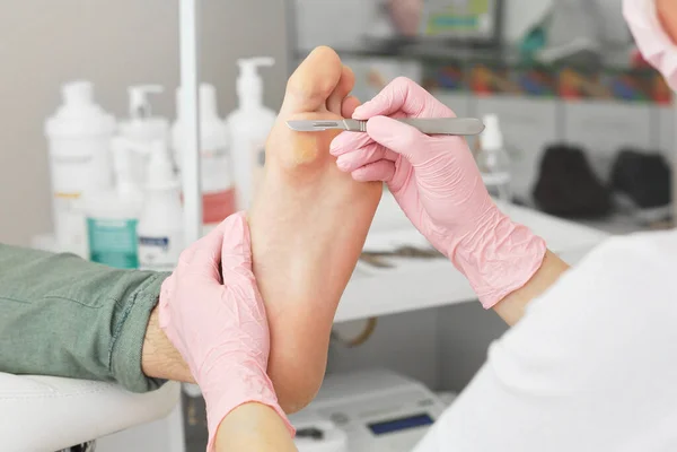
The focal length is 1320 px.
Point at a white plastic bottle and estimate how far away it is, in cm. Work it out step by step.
Location: (77, 162)
Endpoints: (70, 250), (84, 80)
Size in the image = √((84 - 70)² + (250 - 80)²) = 171 px
Real size ≈ 17.0 cm
Distance = focal length × real size / size in the image = 1320 × 17.0 / 171 = 131.2 cm
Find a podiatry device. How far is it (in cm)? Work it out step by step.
Location: (415, 122)
Endpoints: (287, 124), (483, 124)
Size in the image = 483 - 287 = 196 px
Real size ≈ 15.0 cm
Distance = focal length × real size / size in the image = 1320 × 15.0 / 196 = 101.0 cm
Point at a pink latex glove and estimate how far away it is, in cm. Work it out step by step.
Location: (439, 191)
Endpoints: (365, 105), (520, 286)
Size in the image = √((520 - 365)² + (286 - 105)²) = 238 px
Real size ≈ 18.7 cm
Distance = focal length × real size / size in the image = 1320 × 18.7 / 238 = 103.7 cm
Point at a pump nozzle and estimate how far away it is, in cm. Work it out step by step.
Location: (252, 79)
Endpoints: (245, 106), (256, 57)
Size in the image = √((256 - 245)² + (106 - 57)²) = 50 px
Real size ≈ 5.1 cm
Distance = focal length × real size / size in the image = 1320 × 5.1 / 50 = 134.6 cm
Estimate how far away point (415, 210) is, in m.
1.070
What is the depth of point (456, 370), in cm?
173.0
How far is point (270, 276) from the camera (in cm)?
102.3
